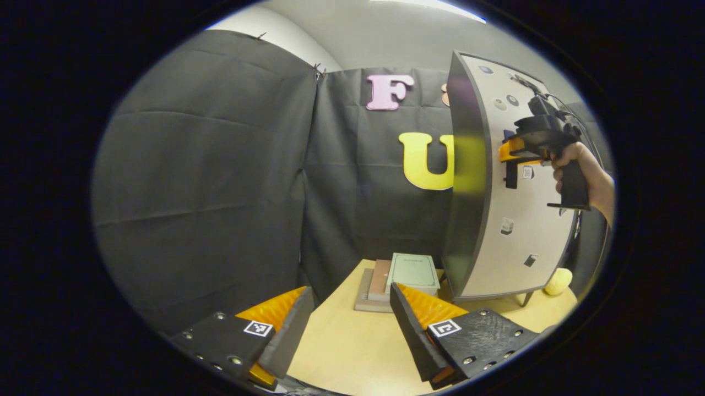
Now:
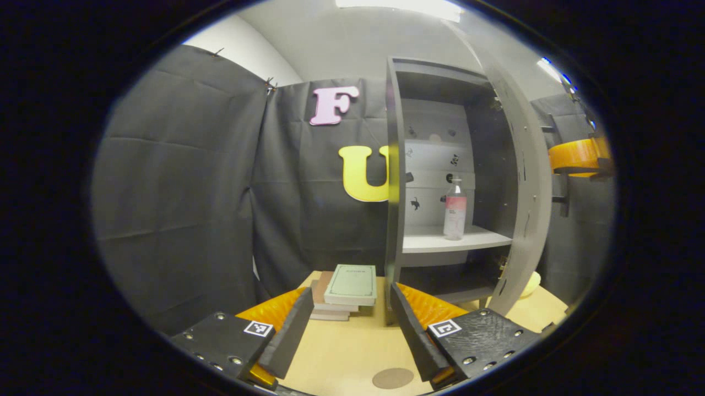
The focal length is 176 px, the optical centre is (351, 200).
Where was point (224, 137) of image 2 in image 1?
[276, 119]
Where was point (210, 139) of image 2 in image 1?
[262, 122]
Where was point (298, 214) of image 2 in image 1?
[353, 199]
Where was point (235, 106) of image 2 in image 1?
[285, 90]
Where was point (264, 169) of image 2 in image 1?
[319, 152]
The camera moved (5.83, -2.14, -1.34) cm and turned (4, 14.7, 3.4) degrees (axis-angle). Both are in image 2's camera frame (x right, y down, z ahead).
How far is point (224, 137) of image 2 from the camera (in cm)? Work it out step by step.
In image 1: (276, 119)
Lens distortion: too large to triangulate
Estimated depth: about 66.3 cm
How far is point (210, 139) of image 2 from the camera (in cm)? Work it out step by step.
In image 1: (262, 122)
Lens distortion: too large to triangulate
Estimated depth: about 58.4 cm
